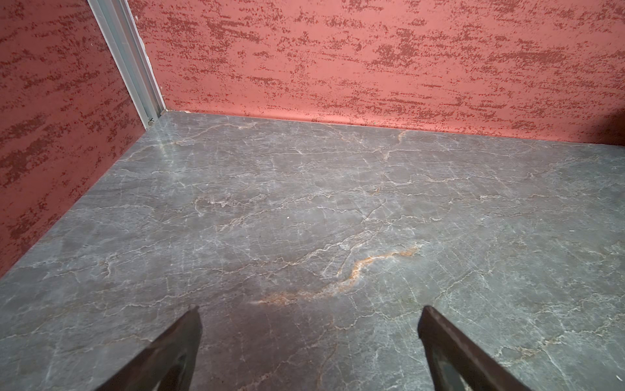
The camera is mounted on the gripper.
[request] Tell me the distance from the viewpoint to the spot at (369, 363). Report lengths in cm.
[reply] The spot at (369, 363) sits about 16.4 centimeters away.
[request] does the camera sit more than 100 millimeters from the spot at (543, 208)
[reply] yes
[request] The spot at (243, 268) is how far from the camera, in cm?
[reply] It's 20.6 centimeters away.
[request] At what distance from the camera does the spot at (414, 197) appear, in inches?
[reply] It's about 11.5 inches away.
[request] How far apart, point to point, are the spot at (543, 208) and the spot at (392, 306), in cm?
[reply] Looks like 27.5 centimeters.
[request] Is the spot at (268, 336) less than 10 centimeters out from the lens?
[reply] no
